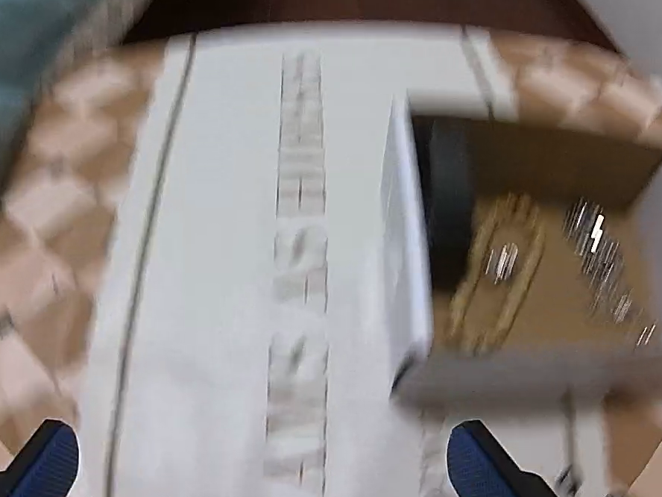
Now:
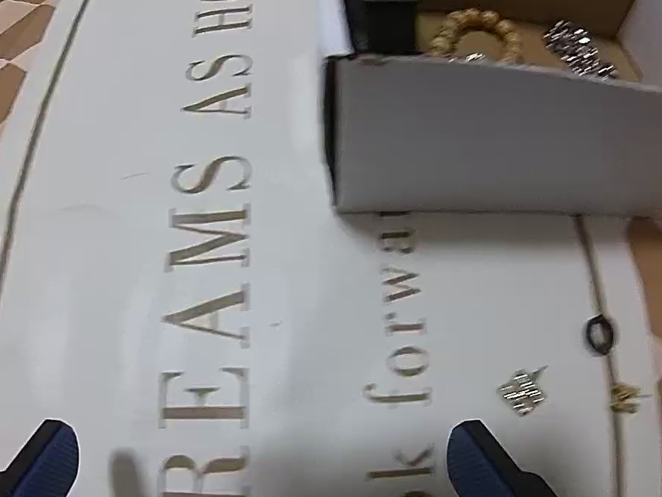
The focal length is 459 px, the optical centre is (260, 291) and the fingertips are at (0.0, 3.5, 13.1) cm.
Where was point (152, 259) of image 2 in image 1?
[251, 418]
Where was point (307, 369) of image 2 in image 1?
out of view
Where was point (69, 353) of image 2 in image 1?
[184, 487]
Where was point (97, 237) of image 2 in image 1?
[204, 396]
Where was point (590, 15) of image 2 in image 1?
[607, 196]
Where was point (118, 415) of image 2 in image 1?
out of view
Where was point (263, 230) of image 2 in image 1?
[338, 406]
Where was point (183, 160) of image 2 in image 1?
[274, 332]
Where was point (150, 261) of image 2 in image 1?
[249, 419]
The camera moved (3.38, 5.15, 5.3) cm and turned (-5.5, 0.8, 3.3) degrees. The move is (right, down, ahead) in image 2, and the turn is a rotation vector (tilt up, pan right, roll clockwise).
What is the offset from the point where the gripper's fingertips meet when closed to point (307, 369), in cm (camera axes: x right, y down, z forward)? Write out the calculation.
Match in image 1: out of view, so can't triangulate
Estimated depth ≈ 13.7 cm
Right of the camera = (x − centre x) × depth / focal length = (307 − 260) × 13.7 / 459 = 1.4 cm
Down from the camera = (y − centre y) × depth / focal length = (369 − 291) × 13.7 / 459 = 2.3 cm
From the fingertips = (right, down, depth) − fingertips = (1.4, 2.3, 13.7) − (0.0, 3.5, 13.1) = (1.4, -1.2, 0.6) cm
Between the fingers? maybe
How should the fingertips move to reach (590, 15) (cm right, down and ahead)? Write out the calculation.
Match in image 1: (607, 196)
Lens distortion: too large to triangulate
Estimated depth ≈ 15.8 cm
Right of the camera ≈ 17.2 cm
Down from the camera ≈ -14.3 cm
From the fingertips = (right, down, depth) − fingertips = (17.2, -14.3, 15.8) − (0.0, 3.5, 13.1) = (17.2, -17.8, 2.7) cm
Between the fingers? no
